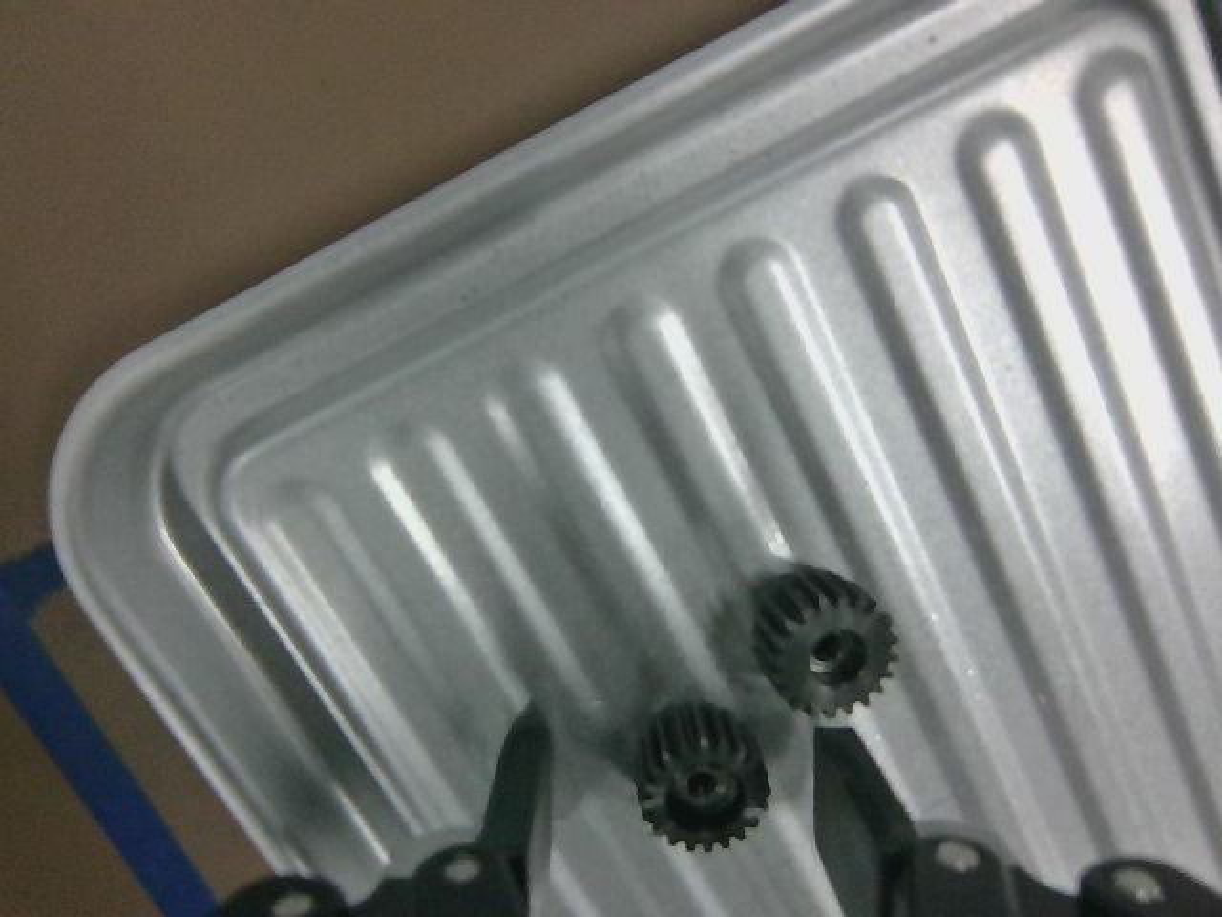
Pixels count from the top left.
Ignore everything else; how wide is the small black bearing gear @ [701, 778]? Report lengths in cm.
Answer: 2.2 centimetres.
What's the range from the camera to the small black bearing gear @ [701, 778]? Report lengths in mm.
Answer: 151 millimetres.
